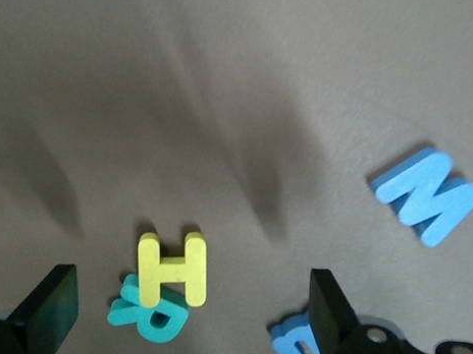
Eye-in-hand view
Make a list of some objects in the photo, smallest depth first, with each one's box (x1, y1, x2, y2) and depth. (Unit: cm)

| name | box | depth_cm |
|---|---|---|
| yellow letter H | [138, 232, 207, 308] | 17.4 |
| blue letter | [107, 274, 189, 343] | 19.1 |

